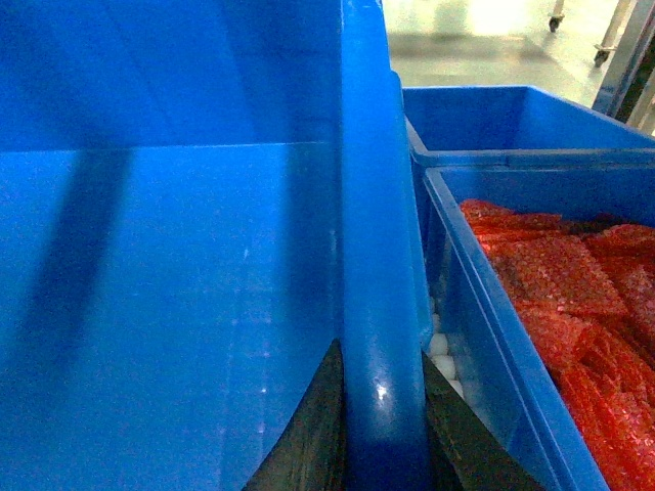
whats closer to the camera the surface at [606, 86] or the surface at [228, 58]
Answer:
the surface at [228, 58]
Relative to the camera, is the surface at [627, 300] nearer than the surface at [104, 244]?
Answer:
no
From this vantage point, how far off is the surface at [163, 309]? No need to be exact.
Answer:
10in
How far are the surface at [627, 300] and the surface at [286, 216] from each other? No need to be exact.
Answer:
16in
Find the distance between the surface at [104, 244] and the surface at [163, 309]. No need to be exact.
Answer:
3in
